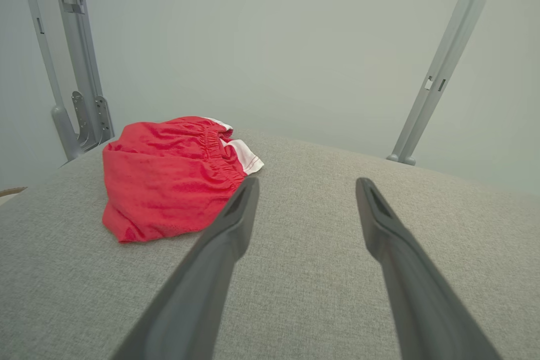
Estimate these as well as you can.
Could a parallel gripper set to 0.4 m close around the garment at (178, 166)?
Yes

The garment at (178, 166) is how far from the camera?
~24.6 cm

